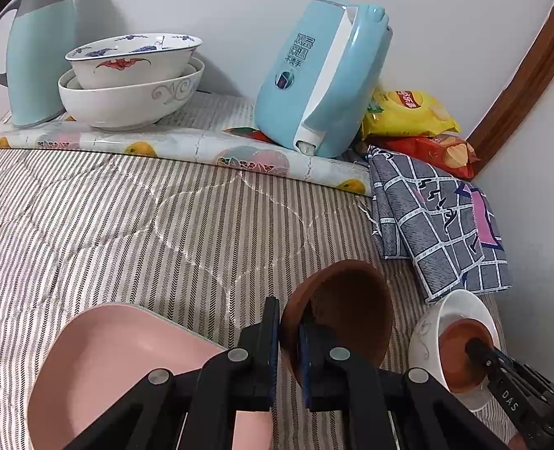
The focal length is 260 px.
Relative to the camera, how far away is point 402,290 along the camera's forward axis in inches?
9.74

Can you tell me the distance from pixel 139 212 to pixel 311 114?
19.2 cm

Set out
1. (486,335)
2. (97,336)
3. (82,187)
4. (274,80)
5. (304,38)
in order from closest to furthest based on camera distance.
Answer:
(97,336) → (486,335) → (82,187) → (304,38) → (274,80)

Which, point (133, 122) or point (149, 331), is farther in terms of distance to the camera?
point (133, 122)

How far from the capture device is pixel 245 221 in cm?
24.1

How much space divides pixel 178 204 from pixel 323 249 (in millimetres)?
147

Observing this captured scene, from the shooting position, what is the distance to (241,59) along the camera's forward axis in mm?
344

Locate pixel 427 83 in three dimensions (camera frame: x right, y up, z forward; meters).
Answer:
(0.281, 0.276, 0.371)

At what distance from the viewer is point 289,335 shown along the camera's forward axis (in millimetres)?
99

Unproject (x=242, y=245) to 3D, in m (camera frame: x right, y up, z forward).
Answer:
(-0.031, -0.018, 0.224)

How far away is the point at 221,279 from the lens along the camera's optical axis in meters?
0.200

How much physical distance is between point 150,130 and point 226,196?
127mm

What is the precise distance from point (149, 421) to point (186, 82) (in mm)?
287

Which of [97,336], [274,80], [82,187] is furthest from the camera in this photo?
[274,80]

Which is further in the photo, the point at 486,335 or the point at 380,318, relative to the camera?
the point at 486,335

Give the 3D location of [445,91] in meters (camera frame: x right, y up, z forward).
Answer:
(0.332, 0.276, 0.378)

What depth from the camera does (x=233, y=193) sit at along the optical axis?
25.6 cm

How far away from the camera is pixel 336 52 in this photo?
196 mm

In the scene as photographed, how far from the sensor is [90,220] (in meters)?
0.190

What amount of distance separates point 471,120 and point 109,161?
67.5 centimetres

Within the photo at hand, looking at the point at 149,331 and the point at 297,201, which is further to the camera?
the point at 297,201

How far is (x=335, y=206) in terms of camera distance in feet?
0.954

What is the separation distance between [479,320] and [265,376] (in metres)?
0.256
